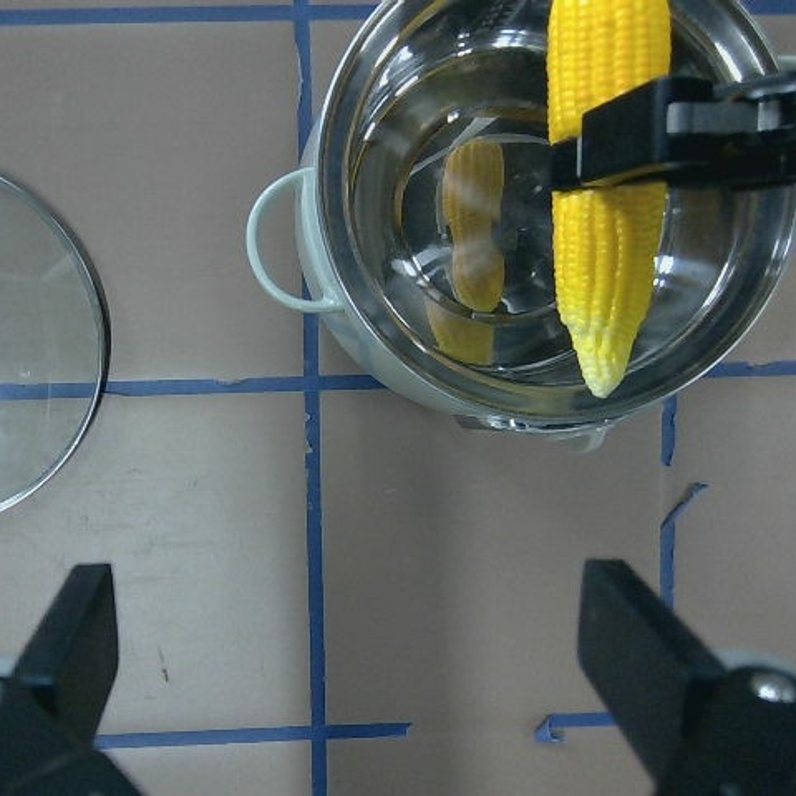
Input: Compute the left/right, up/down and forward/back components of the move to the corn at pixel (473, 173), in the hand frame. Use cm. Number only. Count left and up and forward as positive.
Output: (-8.3, 10.3, 30.1)
